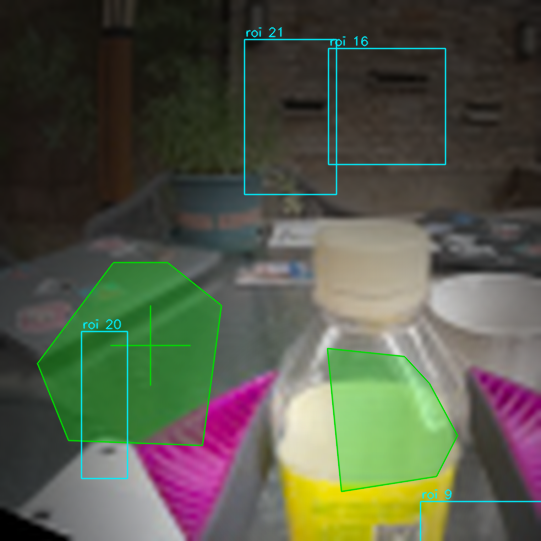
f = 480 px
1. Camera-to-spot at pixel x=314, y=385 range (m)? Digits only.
0.131
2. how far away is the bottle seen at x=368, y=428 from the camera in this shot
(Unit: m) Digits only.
0.124
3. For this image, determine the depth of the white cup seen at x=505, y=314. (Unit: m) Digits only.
0.282
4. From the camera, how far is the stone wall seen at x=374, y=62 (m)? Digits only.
3.254
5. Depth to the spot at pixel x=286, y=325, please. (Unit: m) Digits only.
0.460
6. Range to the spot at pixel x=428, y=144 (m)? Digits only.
3.455
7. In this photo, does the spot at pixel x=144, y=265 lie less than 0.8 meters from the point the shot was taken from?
yes
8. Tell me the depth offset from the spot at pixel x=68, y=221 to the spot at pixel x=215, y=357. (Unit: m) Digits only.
-2.898
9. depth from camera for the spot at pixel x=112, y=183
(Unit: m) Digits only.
2.579
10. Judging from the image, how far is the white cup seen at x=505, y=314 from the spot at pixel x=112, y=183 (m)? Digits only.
2.579
